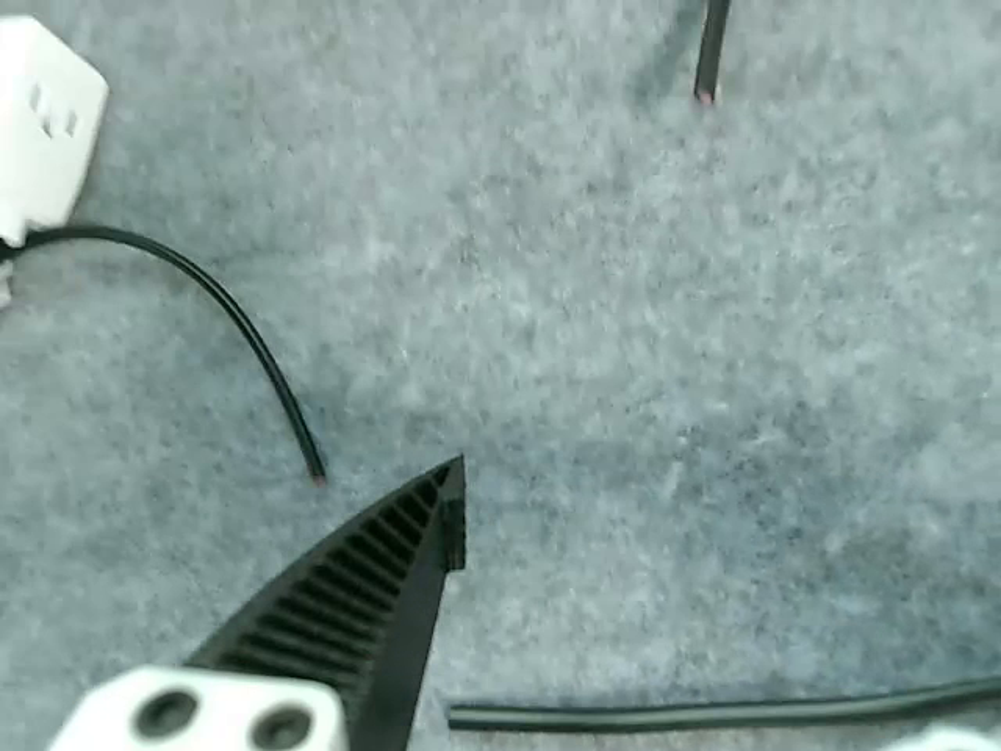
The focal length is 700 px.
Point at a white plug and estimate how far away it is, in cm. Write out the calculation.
Pixel: (53, 97)
Opposite edges: (53, 35), (53, 226)
Span in pixels = 226 - 35 = 191 px
Real span ≈ 5.0 cm
Depth = focal length · real span / span in pixels = 700 · 5.0 / 191 = 18.3 cm
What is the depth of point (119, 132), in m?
0.203
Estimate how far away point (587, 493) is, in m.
0.161
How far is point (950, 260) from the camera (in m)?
0.150
